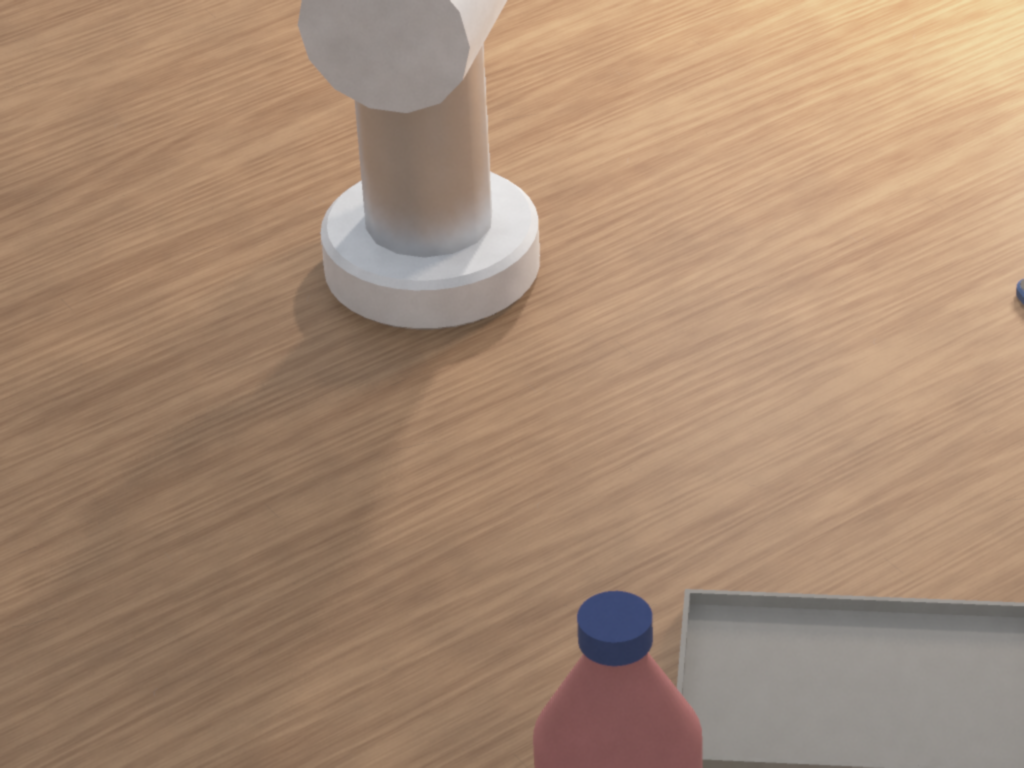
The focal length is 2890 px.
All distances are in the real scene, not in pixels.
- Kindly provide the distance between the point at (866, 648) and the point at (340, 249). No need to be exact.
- approximately 0.4 meters
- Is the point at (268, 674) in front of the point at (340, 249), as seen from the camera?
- yep
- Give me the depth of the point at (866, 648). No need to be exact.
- approximately 1.4 meters
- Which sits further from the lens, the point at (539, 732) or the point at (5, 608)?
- the point at (5, 608)
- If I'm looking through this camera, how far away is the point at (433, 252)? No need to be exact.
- approximately 1.7 meters
